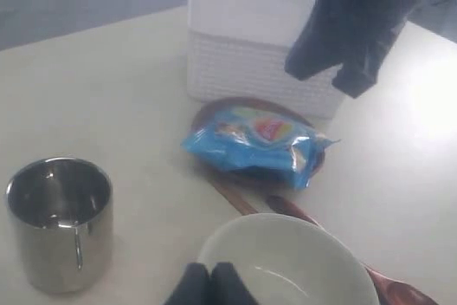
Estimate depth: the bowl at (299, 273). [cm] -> 37 cm
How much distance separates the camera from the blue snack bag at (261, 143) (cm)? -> 43 cm
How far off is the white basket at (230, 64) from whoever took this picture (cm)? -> 53 cm
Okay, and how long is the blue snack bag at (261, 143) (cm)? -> 13 cm
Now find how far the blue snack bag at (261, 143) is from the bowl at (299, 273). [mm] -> 139 mm
